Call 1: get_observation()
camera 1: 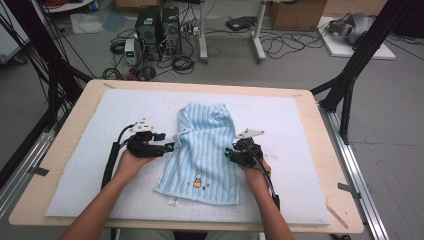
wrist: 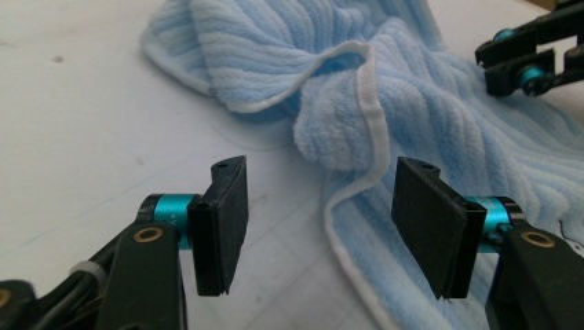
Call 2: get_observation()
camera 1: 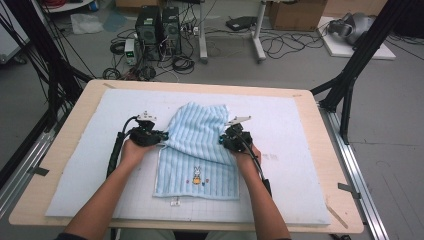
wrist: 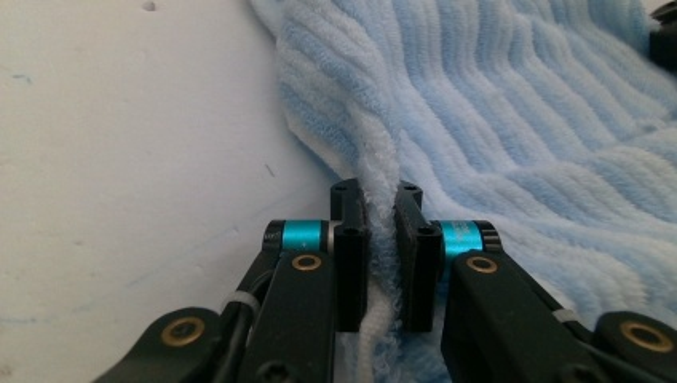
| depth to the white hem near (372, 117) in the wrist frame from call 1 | 110 mm |
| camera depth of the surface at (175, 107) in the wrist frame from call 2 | 129 mm |
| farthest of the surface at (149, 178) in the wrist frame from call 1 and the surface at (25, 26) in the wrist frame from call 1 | the surface at (25, 26) in the wrist frame from call 1 |
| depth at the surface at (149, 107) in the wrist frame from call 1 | 172 mm |
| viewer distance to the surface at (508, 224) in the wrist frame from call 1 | 71 mm |
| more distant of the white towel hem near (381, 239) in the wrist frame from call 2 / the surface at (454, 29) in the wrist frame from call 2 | the surface at (454, 29) in the wrist frame from call 2 |
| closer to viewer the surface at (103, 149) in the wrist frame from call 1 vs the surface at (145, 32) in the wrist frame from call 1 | the surface at (103, 149) in the wrist frame from call 1 |
